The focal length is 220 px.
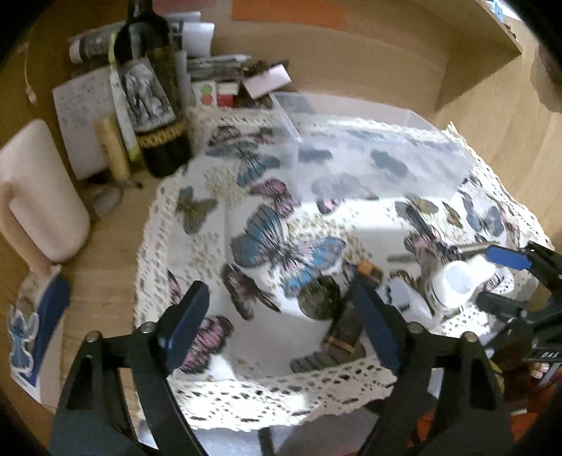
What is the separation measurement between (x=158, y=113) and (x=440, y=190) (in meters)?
0.37

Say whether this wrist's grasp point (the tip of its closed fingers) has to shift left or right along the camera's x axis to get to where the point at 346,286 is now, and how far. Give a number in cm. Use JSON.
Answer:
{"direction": "right", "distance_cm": 5.1}

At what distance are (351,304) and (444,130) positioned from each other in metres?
0.53

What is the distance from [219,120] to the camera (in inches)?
11.09

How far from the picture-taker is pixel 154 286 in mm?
147

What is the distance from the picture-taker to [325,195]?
0.705 feet

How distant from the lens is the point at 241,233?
184 mm

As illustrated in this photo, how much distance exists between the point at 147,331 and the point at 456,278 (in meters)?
0.21

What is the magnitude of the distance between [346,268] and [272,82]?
29.4 cm

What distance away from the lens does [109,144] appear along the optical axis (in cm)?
20.2

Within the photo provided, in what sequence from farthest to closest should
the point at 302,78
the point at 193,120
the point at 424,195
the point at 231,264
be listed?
the point at 302,78
the point at 193,120
the point at 424,195
the point at 231,264

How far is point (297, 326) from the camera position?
0.447 ft

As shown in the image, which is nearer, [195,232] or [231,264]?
[231,264]

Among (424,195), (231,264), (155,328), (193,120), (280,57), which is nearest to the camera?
(155,328)

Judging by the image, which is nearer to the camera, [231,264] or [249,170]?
[231,264]

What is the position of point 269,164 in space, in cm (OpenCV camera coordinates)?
(-1.4, -7.5, 25.2)

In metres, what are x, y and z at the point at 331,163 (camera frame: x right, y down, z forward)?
(0.045, -0.056, 0.184)

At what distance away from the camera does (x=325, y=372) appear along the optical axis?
0.365ft

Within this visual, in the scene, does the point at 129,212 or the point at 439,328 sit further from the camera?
the point at 129,212

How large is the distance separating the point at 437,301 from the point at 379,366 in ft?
0.23

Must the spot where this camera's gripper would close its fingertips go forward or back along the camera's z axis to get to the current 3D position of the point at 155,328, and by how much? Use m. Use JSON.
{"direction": "back", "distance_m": 0.063}

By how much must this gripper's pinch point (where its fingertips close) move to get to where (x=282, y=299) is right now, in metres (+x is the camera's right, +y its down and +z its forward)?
(0.001, 0.018, 0.019)

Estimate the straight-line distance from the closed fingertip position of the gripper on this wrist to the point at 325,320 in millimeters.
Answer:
45

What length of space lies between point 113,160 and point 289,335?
0.30 meters

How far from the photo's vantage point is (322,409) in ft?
0.31

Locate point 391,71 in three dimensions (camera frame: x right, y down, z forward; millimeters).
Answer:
(246, -347, 342)

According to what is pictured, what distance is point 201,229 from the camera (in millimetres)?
183
